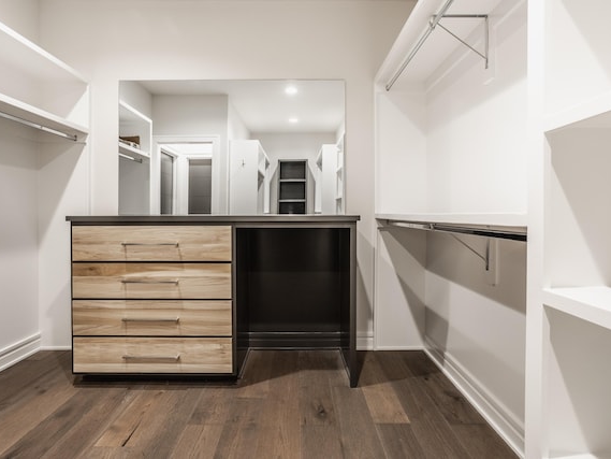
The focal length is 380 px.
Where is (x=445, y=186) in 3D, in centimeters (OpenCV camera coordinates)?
(73, -23, 203)

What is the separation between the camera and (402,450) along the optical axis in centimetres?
133

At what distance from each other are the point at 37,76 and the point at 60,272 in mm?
1146

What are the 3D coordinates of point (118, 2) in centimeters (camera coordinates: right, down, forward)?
(-112, -135, 226)

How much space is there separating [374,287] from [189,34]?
188cm

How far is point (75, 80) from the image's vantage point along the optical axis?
7.24 ft

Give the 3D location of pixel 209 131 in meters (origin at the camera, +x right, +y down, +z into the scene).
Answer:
(-0.57, -0.58, 2.25)

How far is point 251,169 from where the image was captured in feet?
7.45

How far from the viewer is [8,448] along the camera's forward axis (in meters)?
1.30

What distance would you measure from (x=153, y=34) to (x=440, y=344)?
2.44m

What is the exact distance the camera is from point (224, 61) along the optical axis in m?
2.29

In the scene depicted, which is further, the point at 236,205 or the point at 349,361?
the point at 236,205

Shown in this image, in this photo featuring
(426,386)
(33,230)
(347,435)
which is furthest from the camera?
(33,230)

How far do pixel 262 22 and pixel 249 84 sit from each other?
1.25 ft

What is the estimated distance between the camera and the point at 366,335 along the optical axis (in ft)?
7.70

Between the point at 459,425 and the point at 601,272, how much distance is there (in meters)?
1.03

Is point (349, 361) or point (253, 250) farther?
point (253, 250)

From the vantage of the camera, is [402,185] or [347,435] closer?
[347,435]

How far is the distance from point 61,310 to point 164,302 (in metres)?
0.98

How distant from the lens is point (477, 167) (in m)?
1.67

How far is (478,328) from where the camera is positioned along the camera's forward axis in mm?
1666

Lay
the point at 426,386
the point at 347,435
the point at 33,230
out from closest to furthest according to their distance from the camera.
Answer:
the point at 347,435
the point at 426,386
the point at 33,230

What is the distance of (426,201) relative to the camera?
2.32 metres
